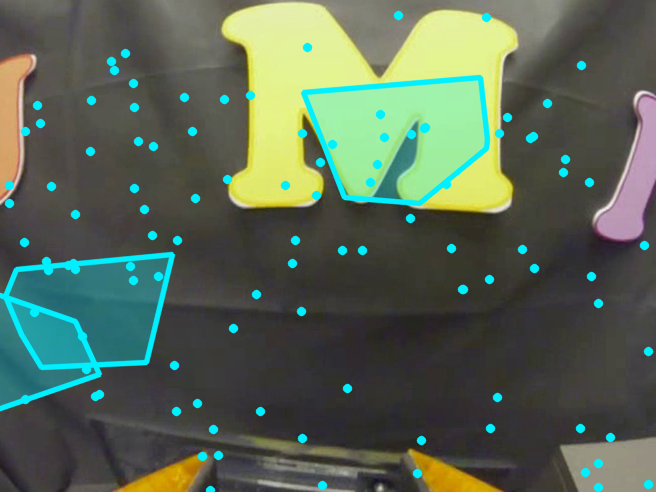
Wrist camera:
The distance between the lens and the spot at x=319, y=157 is 0.487 m.
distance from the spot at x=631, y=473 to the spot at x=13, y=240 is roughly 0.880 m
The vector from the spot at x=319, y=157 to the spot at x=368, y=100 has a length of 0.101 m.
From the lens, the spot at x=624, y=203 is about 0.505 m away.
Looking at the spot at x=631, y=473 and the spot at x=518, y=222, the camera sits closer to the spot at x=631, y=473.
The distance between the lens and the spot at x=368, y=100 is 0.460 m.
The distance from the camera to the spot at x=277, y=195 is 0.500 m.
